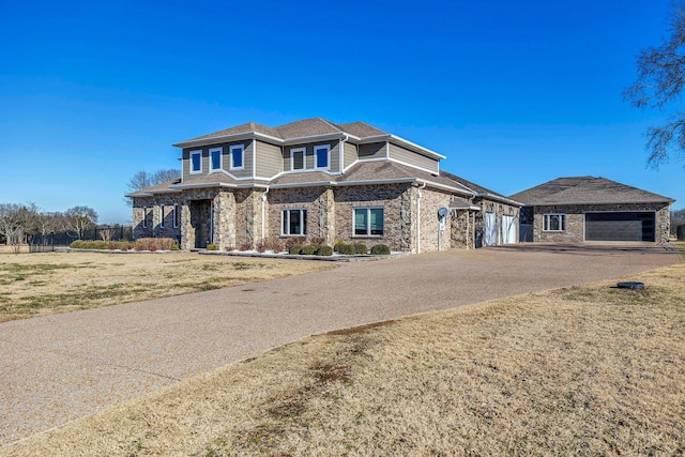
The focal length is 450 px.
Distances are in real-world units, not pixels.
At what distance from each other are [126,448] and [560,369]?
3948 millimetres

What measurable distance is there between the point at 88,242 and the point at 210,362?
25.3 m

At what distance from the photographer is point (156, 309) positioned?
809cm

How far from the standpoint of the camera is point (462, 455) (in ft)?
9.62

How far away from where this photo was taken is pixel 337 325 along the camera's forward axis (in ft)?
22.0

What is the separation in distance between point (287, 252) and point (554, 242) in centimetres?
2279

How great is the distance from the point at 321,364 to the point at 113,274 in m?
11.4

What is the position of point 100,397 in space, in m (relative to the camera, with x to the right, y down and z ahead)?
(-2.17, 1.51, 3.99)

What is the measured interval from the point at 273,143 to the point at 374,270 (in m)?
12.9

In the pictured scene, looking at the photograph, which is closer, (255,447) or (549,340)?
(255,447)

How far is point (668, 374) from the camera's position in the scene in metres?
4.35

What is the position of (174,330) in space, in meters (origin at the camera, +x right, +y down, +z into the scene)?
(-2.45, 1.49, 6.53)

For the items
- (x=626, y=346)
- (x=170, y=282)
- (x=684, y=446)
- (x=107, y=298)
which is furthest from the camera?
(x=170, y=282)

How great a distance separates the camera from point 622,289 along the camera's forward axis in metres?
9.38

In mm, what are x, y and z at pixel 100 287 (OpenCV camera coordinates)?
(-6021, 1462, 11086)

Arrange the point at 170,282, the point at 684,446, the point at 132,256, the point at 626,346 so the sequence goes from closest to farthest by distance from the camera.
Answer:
the point at 684,446 → the point at 626,346 → the point at 170,282 → the point at 132,256

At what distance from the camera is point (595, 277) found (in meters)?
11.8

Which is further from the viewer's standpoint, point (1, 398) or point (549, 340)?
point (549, 340)

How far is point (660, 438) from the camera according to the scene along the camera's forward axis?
3.13 m

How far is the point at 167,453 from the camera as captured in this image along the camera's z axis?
3.01 metres

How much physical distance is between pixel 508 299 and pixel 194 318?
5.77 m

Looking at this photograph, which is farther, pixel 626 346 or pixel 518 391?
pixel 626 346

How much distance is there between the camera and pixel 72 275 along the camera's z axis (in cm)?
1367
